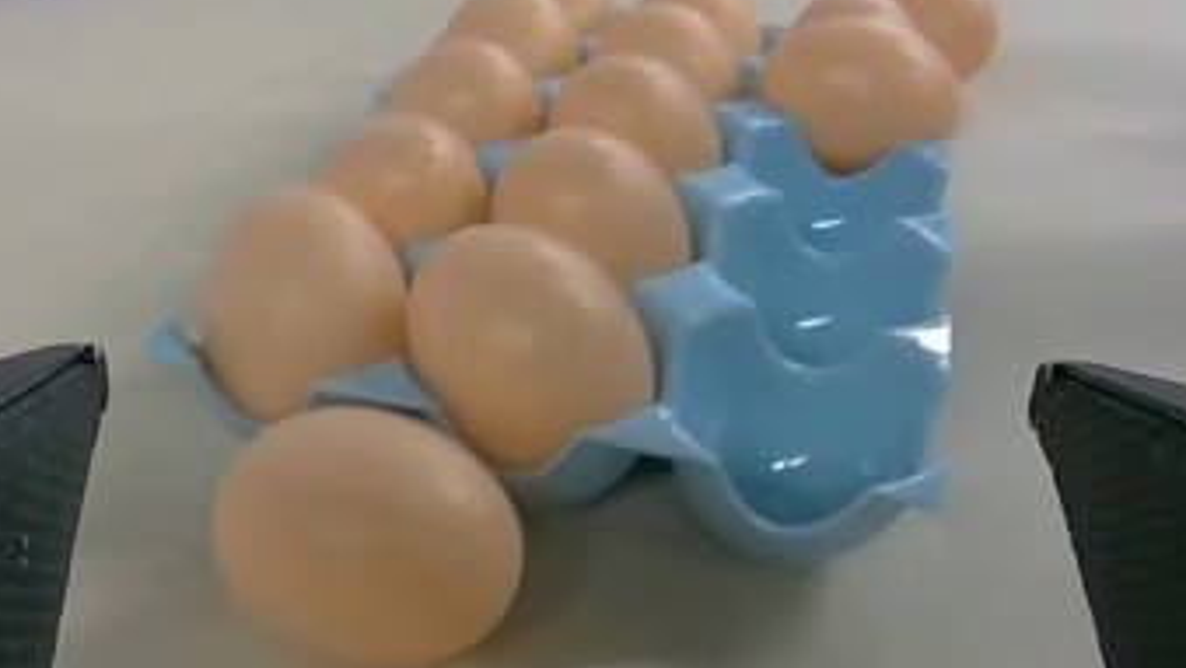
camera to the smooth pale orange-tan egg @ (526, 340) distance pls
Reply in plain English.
The estimated depth of the smooth pale orange-tan egg @ (526, 340) from the camera is 23.1 cm.
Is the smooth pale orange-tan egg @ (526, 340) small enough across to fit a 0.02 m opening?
no
